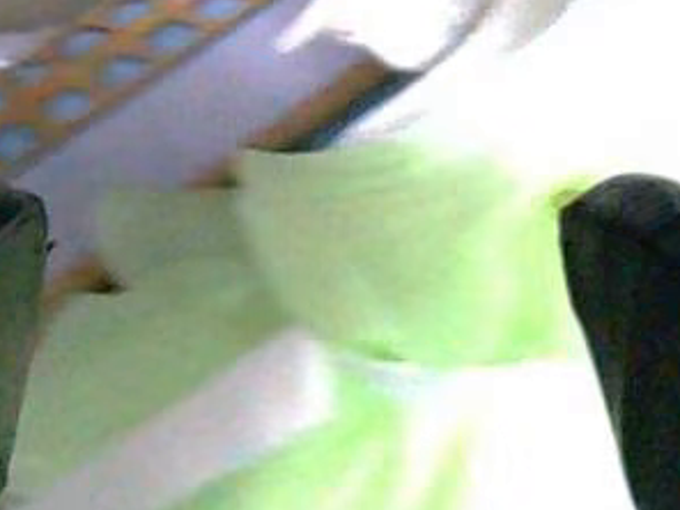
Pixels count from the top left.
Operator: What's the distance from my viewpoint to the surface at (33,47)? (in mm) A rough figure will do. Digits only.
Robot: 543
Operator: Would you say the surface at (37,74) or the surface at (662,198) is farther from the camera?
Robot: surface at (37,74)
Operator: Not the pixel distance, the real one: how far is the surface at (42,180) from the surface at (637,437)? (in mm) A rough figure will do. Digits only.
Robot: 427
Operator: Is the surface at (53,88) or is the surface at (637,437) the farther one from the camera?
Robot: surface at (53,88)
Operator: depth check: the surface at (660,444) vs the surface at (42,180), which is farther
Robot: surface at (42,180)
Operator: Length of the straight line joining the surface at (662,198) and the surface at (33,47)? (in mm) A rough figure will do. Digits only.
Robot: 512
